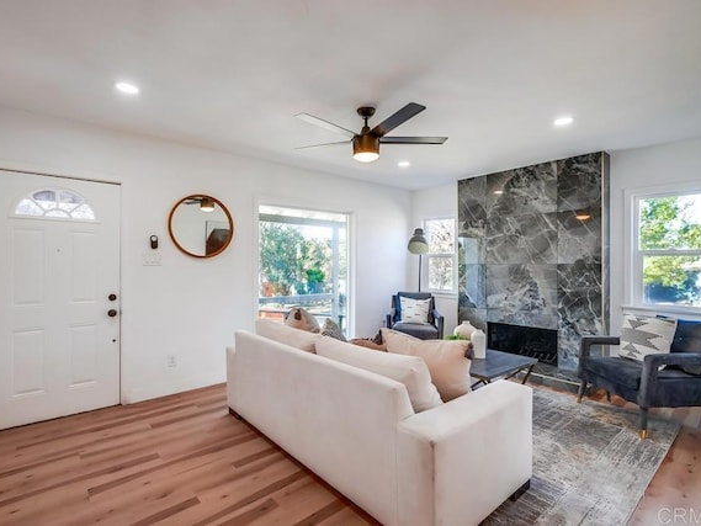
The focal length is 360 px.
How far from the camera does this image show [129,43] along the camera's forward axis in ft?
6.50

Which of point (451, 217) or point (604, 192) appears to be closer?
point (604, 192)

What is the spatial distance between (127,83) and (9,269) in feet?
5.86

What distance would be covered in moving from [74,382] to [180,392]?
0.91 meters

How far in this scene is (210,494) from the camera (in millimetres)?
2042

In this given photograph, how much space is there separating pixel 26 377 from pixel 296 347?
233 centimetres

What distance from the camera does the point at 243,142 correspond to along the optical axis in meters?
3.60

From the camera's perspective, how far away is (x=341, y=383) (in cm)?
193

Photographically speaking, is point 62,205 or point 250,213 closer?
point 62,205

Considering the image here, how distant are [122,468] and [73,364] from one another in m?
1.30

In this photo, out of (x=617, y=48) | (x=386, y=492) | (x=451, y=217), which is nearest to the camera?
(x=386, y=492)

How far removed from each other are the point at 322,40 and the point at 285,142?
5.54 feet

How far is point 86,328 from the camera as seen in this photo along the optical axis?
3.12 metres

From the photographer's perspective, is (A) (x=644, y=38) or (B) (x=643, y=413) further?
(B) (x=643, y=413)

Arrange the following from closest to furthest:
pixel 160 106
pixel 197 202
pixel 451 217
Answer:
pixel 160 106 < pixel 197 202 < pixel 451 217

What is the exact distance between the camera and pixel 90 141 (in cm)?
312

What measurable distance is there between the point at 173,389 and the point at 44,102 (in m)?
2.72

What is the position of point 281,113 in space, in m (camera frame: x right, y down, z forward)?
(-0.57, -1.23, 2.93)

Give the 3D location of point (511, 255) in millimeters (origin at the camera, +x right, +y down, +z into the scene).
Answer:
(2107, -96, 4766)

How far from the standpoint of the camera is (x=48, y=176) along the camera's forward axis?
2945 mm

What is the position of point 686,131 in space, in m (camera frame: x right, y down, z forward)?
(3.13, -1.23, 3.44)

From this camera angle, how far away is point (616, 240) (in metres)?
4.10

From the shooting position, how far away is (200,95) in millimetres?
2602
